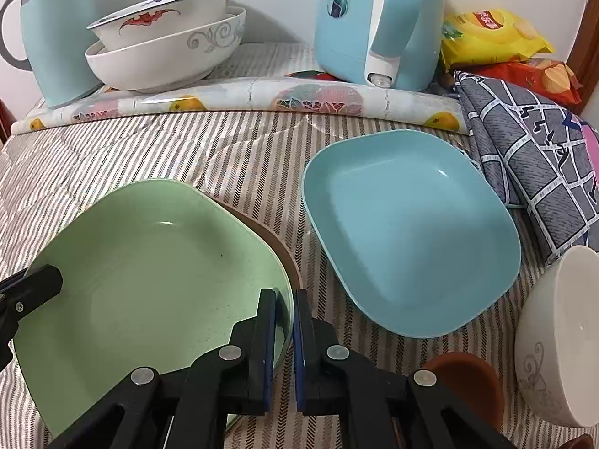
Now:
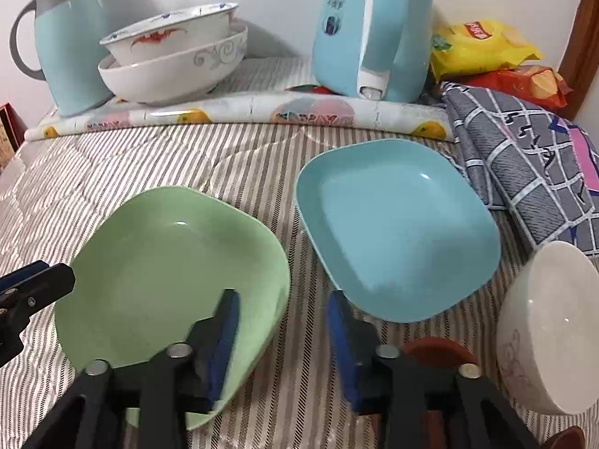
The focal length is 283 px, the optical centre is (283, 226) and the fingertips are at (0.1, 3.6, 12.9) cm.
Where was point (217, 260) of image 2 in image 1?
[205, 264]
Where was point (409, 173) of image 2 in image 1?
[423, 167]
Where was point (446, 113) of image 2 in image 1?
[459, 104]
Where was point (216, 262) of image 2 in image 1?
[205, 266]
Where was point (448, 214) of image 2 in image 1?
[466, 213]
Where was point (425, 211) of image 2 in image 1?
[441, 209]
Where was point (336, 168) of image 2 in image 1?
[345, 161]
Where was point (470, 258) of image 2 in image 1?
[490, 261]
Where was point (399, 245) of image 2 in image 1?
[416, 247]
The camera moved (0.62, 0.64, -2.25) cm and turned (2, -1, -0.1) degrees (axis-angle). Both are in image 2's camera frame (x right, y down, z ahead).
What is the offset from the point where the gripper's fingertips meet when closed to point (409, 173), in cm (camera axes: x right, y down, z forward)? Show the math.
Same point in image 1: (423, 167)
Lens distortion: too large to triangulate
Estimated depth: about 22.1 cm
Right of the camera: about 10.7 cm
Down from the camera: about -4.6 cm
From the fingertips = (right, down, depth) - fingertips = (10.7, -4.6, 22.1) - (0.1, 3.6, 12.9) = (10.6, -8.2, 9.2) cm
Between the fingers? no
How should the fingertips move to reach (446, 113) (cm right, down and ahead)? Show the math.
Same point in image 1: (459, 104)
Lens distortion: too large to triangulate
Estimated depth: about 24.3 cm
Right of the camera: about 17.0 cm
Down from the camera: about -11.8 cm
From the fingertips = (right, down, depth) - fingertips = (17.0, -11.8, 24.3) - (0.1, 3.6, 12.9) = (16.9, -15.4, 11.4) cm
Between the fingers? no
